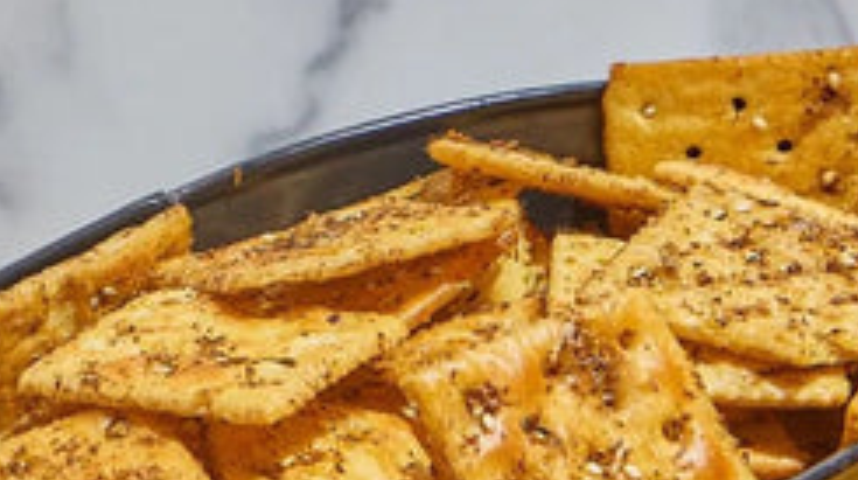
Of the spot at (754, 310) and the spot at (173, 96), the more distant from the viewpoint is the spot at (173, 96).
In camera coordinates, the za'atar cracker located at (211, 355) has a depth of 0.665 m.
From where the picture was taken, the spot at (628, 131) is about 0.725 m away.
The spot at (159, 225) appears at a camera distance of 0.704 m.
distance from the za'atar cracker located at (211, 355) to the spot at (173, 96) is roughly 0.156 m
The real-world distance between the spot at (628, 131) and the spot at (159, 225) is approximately 0.094 m.
